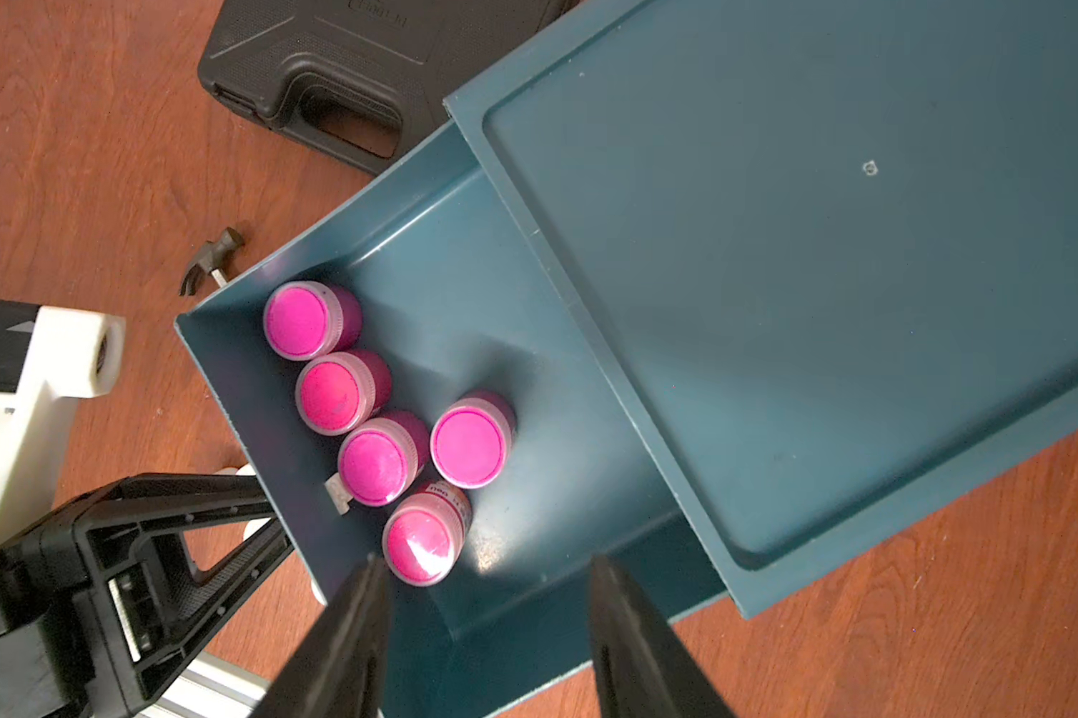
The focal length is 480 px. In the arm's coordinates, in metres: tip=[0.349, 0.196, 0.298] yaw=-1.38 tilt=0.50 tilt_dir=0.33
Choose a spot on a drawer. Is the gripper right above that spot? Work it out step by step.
Drawer: pixel (498, 310)
Where the gripper would land: (521, 433)
Error right in the image ≈ -0.012 m
Error up in the image ≈ 0.059 m
Image right, in the arm's axes = (cos(yaw), sin(yaw)) = (cos(-1.38), sin(-1.38)) = (0.190, -0.982)
Image up, in the arm's axes = (-sin(yaw), cos(yaw)) = (0.982, 0.190)
Move = error right * image right + error up * image up = -0.012 * (0.190, -0.982) + 0.059 * (0.982, 0.190) = (0.056, 0.023) m
Goal = tip + move = (0.349, 0.196) + (0.056, 0.023) = (0.405, 0.219) m
Distance to move = sqrt(0.056^2 + 0.023^2) = 0.061 m
Lined up (within 0.02 m)? 0.061 >= 0.02, so no
